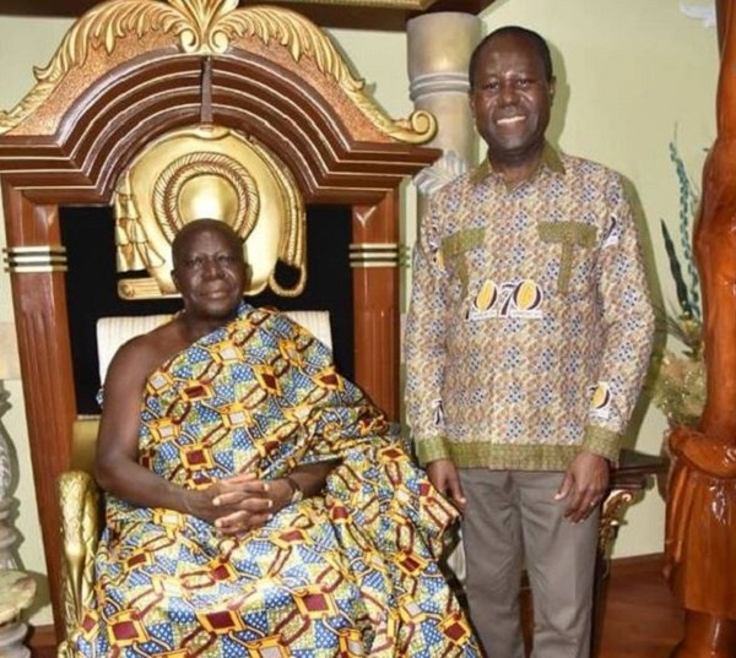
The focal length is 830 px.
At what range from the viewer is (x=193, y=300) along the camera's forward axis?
2.02 meters

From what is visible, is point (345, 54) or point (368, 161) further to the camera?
point (345, 54)

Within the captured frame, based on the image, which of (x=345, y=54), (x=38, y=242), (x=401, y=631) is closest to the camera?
(x=401, y=631)

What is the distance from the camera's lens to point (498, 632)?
76.3 inches

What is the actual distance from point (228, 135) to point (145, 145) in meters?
0.23

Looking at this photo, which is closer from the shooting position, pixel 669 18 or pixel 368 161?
pixel 368 161

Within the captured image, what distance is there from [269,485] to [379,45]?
1.69 metres

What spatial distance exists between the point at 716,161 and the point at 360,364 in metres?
1.33

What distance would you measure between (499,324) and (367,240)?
2.54ft

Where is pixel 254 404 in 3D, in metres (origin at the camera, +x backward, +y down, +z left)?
(-1.92, 0.18, 0.26)

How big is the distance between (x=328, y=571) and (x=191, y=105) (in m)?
1.34

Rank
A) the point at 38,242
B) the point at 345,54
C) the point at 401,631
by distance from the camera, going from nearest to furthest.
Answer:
the point at 401,631 → the point at 38,242 → the point at 345,54

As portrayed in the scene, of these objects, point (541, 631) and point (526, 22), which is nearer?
point (541, 631)

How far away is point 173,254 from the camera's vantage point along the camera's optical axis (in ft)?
6.77

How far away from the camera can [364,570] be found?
1.72m

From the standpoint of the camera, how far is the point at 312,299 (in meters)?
2.46

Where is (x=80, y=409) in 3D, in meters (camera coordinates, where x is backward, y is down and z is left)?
(-2.26, 0.22, 0.79)

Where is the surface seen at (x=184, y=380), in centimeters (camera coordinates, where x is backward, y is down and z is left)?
(-193, 12, 43)

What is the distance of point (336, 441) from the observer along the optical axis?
201cm

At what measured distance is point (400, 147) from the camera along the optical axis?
2.35 m

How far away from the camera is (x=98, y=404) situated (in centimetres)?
228

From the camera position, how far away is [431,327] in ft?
6.28

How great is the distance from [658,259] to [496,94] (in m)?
1.70
